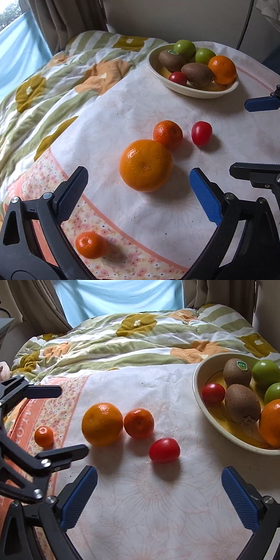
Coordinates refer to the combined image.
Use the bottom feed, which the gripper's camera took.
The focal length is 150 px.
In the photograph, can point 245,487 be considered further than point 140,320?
No

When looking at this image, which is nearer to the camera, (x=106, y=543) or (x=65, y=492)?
(x=65, y=492)

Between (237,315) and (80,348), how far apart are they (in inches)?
39.08

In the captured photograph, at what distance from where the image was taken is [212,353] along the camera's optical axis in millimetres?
519

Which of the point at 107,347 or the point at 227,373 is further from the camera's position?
the point at 107,347

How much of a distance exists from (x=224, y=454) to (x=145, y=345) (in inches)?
24.95

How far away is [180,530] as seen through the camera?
0.411ft

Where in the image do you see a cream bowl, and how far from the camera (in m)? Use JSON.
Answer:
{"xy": [198, 400], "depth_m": 0.173}

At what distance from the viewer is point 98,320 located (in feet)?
3.069

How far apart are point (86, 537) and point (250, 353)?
811mm

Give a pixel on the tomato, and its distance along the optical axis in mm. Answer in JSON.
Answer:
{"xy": [165, 450], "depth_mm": 159}

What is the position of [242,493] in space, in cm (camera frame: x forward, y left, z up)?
(6.7, -6.0, -4.4)

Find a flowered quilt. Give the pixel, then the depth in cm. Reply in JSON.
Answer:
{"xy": [133, 339], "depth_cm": 69.1}

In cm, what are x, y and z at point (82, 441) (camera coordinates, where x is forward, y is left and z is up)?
(21.8, 8.9, -3.2)

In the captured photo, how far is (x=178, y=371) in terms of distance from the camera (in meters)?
0.258

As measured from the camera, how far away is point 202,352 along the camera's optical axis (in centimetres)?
57.1

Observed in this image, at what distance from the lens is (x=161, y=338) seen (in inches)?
25.37

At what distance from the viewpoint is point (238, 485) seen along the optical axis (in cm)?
7.4

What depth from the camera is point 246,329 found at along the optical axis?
1.952ft

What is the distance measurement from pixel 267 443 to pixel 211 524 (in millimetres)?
127
